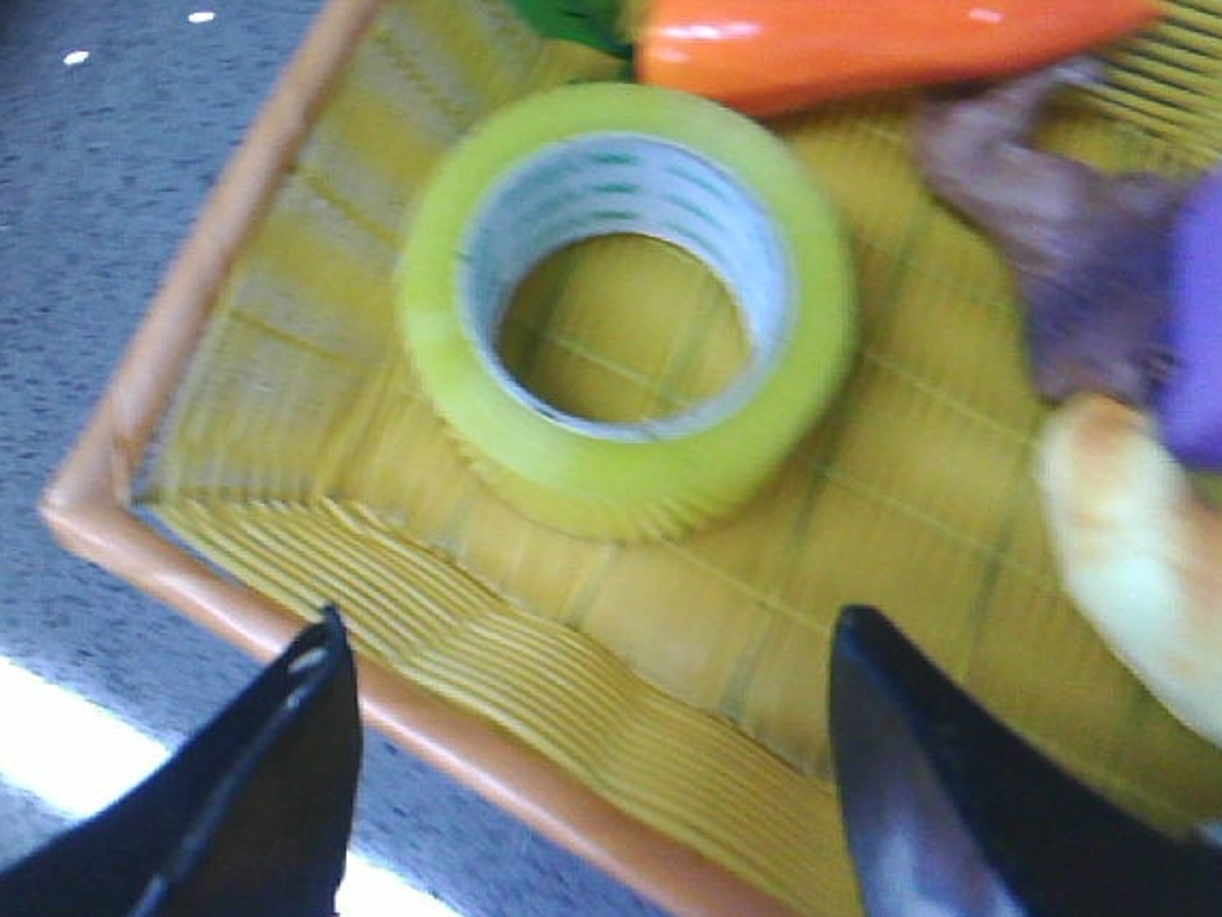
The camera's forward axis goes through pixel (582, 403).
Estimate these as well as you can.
### Provide the 3D position vector of the tape in the camera's frame, axes x right, y up, z backward, in centimeters.
(-0.1, 6.4, -28.1)

